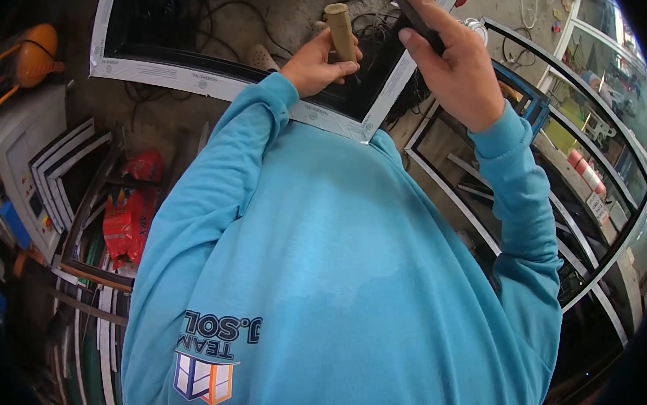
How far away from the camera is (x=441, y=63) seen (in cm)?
15.0

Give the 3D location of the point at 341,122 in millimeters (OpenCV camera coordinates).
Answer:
(33, -146, 399)

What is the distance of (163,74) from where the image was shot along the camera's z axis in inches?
10.16

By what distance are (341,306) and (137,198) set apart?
4.430ft

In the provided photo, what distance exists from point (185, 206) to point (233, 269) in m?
0.103

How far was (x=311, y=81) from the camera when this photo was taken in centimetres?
26.6

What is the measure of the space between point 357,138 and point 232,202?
10.83 inches

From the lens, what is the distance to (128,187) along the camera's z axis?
3.118 feet

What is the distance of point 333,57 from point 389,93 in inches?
5.28

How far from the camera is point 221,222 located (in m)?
0.252

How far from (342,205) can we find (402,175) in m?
0.142

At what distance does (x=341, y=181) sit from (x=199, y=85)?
0.269 metres

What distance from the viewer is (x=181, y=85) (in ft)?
0.901

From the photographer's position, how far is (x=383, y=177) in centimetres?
27.9

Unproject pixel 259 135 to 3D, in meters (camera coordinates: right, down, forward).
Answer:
(-0.078, -0.081, 0.261)

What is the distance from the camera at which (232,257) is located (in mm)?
203

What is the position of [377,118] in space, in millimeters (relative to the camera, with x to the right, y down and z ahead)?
(104, -157, 404)

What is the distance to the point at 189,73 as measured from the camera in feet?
0.885
